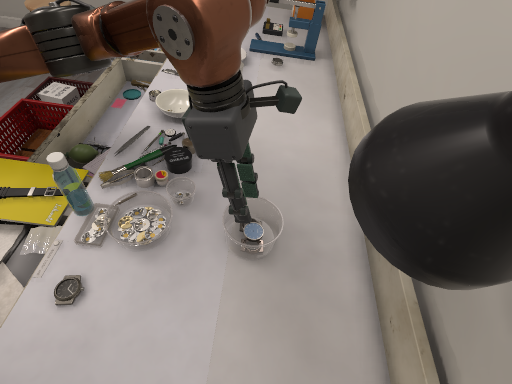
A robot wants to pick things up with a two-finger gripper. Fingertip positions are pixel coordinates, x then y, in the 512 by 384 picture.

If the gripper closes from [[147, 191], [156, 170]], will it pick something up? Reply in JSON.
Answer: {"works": true}

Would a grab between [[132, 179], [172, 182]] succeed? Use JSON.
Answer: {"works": true}

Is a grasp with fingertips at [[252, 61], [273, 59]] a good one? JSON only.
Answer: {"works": false, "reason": "misses"}

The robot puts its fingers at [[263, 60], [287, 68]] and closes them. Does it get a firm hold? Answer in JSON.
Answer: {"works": true}

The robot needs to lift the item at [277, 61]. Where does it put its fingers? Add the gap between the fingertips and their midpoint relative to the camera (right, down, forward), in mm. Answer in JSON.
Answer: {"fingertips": [[267, 64], [287, 63]], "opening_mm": 77, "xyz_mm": [75, -439, 1005]}

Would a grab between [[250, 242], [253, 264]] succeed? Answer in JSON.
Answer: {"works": true}

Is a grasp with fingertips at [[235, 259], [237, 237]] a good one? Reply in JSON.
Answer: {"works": true}

